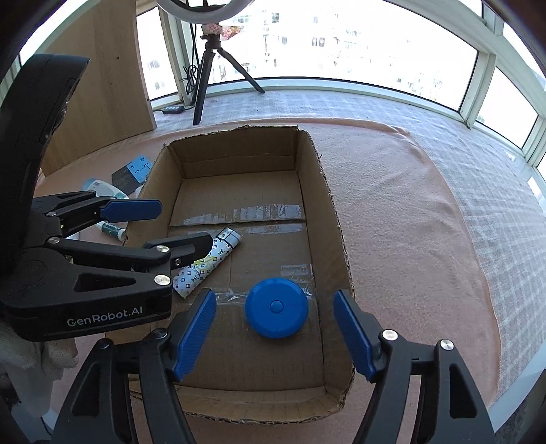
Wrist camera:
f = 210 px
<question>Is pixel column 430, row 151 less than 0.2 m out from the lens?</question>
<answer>No.</answer>
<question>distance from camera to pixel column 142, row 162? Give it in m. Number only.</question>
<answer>0.293</answer>
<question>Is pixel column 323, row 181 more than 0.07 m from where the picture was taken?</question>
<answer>Yes.</answer>
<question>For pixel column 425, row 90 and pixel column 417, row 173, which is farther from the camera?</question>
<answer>pixel column 425, row 90</answer>
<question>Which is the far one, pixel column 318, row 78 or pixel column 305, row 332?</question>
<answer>pixel column 318, row 78</answer>
